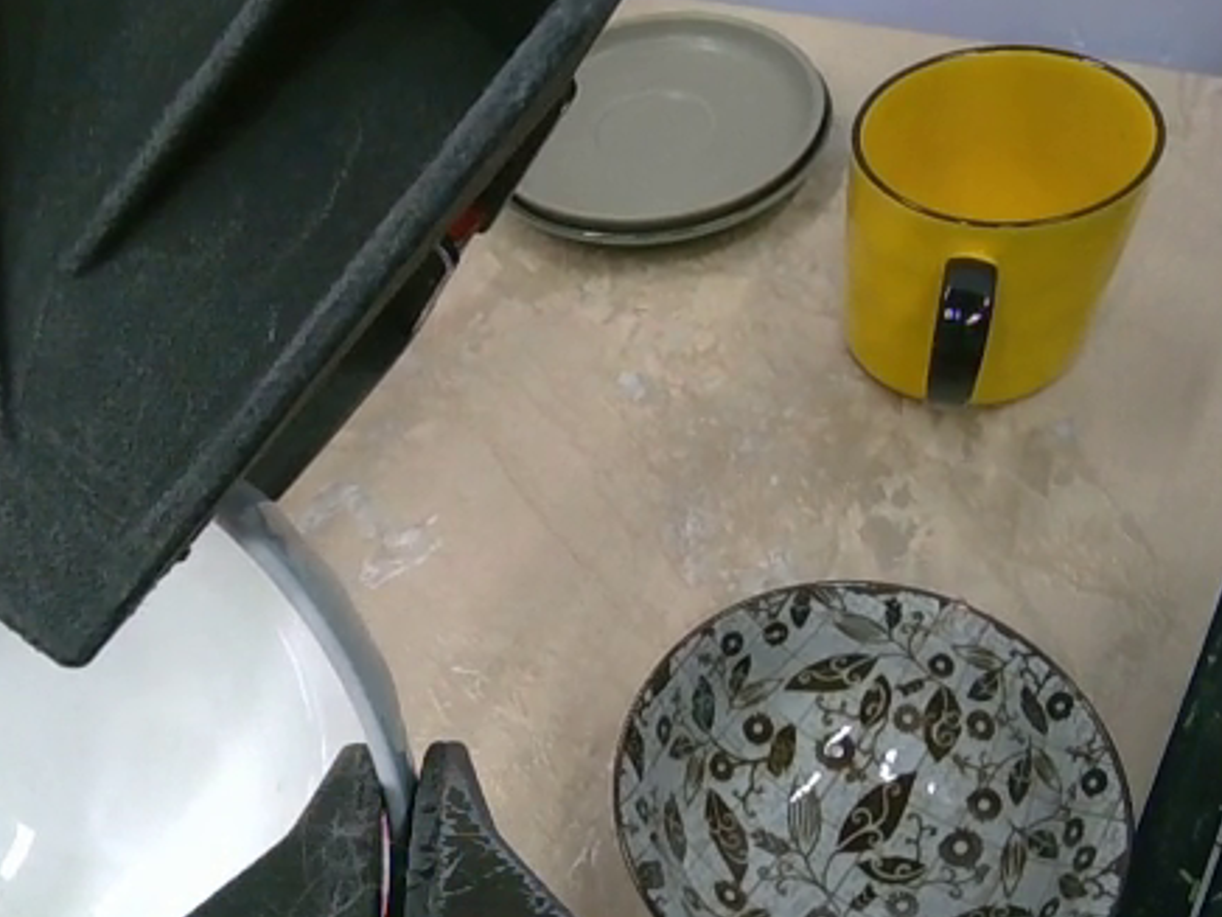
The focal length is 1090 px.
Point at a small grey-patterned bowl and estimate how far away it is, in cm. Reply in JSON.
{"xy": [870, 800], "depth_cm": 30.5}
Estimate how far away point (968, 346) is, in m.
0.31
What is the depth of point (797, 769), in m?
0.31
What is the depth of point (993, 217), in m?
0.37
